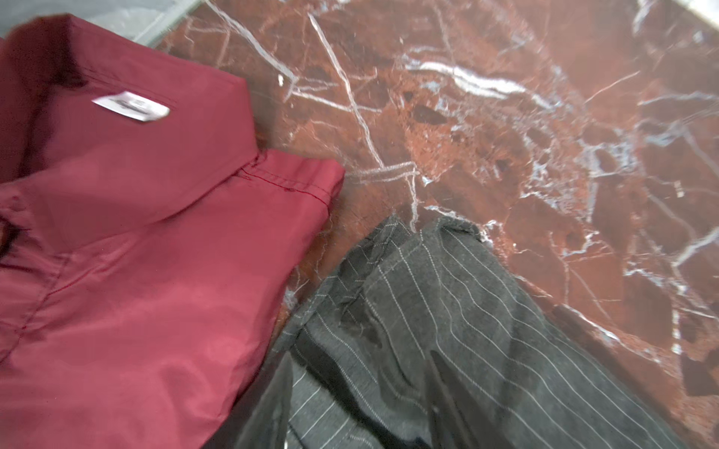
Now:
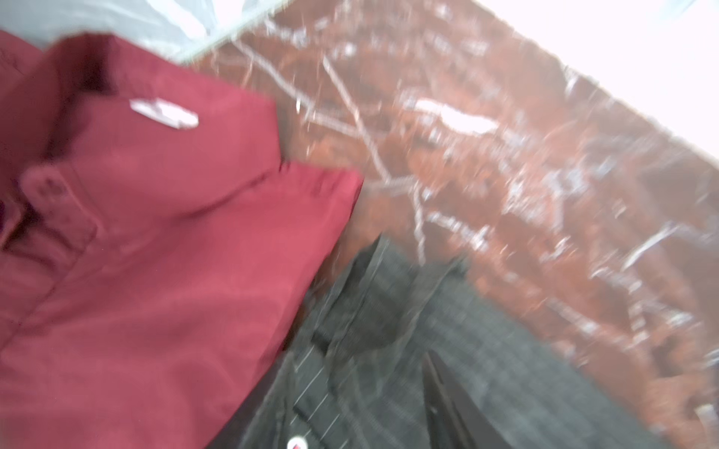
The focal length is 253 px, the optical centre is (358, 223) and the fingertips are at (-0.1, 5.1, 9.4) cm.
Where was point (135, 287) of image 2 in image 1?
[113, 297]
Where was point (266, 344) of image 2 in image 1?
[239, 353]
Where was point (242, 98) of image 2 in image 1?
[211, 81]
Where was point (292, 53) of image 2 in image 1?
[274, 11]
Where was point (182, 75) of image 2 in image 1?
[147, 57]
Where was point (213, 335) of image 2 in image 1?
[195, 340]
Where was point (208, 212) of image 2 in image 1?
[179, 215]
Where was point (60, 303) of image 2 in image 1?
[54, 309]
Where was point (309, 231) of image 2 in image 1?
[280, 235]
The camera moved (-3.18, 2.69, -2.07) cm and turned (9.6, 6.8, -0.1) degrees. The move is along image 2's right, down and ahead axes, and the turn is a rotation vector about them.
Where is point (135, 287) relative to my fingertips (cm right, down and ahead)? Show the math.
In image 1: (113, 297)
Lens distortion: small
Corrected for the turn = (113, 297) rotated by (-9.6, -6.8, 0.1) degrees = (24, 360)
Parallax in x = 24 - 135 = -111 px
Pixels from centre = 24 - 358 = -334 px
Depth = (focal length · move right - pixels from centre · move ahead) / parallax = (253 · (-3.18) - (-334) · (-2.07)) / (-111) = (-804.54 - 691.38) / (-111) = -1495.92 / (-111) = 13.5 cm
Right of the camera ≈ -11.9 cm
Down from the camera ≈ 3.2 cm
From the fingertips = (right, down, depth) - fingertips = (-11.9, 3.2, 13.5) - (-0.1, 5.1, 9.4) = (-11.8, -1.9, 4.1) cm
Between the fingers? no
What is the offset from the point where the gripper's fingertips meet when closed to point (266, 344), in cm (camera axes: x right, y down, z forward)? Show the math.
In image 1: (239, 353)
Lens distortion: small
Corrected for the turn = (239, 353) rotated by (-9.6, -6.8, 0.1) degrees = (183, 424)
Parallax in x = 183 - 266 = -83 px
Pixels from centre = 183 - 358 = -175 px
Depth = (focal length · move right - pixels from centre · move ahead) / parallax = (253 · (-3.18) - (-175) · (-2.07)) / (-83) = (-804.54 - 362.25) / (-83) = -1166.79 / (-83) = 14.1 cm
Right of the camera ≈ -5.2 cm
Down from the camera ≈ 6.3 cm
From the fingertips = (right, down, depth) - fingertips = (-5.2, 6.3, 14.1) - (-0.1, 5.1, 9.4) = (-5.1, 1.2, 4.7) cm
Between the fingers? no
